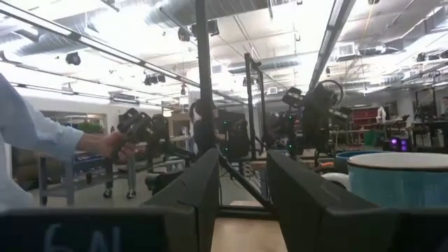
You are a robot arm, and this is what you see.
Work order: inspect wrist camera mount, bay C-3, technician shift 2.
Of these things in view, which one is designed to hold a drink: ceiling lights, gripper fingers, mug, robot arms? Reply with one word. Mug
If I want the fingers aimed exactly at the blue mug @ (399,178), how do I shift them without going forward in cm? right: 13.2 and down: 4.7
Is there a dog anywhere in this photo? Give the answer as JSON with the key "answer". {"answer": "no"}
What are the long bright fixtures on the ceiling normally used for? They are used to light up the room.
Would a 10cm advance of the TCP along its approach vector fall short of the blue mug @ (399,178)? Answer yes or no. No
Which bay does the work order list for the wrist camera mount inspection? Bay C-3
